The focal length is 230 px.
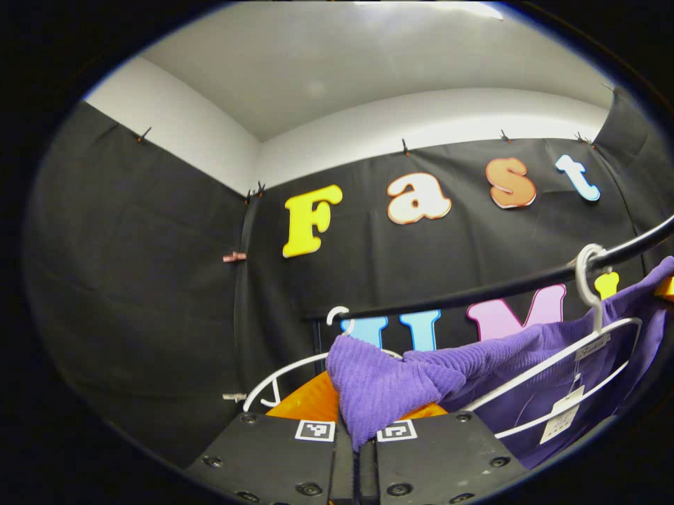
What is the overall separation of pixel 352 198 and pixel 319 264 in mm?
323

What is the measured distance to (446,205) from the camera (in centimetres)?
69.2

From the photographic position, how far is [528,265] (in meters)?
0.497

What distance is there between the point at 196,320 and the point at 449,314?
90.7 centimetres

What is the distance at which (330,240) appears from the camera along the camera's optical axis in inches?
32.88

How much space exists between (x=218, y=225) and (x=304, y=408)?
1100 millimetres

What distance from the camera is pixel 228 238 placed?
1025mm

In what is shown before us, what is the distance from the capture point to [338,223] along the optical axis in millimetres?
849

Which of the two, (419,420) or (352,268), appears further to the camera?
(352,268)

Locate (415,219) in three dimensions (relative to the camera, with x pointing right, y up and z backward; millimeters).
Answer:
(265, 128, -724)

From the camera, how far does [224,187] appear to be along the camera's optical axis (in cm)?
108.5

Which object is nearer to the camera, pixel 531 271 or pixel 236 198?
pixel 531 271

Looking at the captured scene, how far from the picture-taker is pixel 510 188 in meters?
0.596

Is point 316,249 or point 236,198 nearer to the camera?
point 316,249

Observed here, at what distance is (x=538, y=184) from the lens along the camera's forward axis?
0.537 meters

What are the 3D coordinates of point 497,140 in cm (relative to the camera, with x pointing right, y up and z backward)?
(70.0, 58.0, -69.0)

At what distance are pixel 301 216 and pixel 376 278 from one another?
0.460 m

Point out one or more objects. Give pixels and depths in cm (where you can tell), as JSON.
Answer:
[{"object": "paper tag", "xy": [564, 419]}, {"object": "rail", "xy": [470, 295], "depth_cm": 20.3}, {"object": "purple garment", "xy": [539, 351]}]
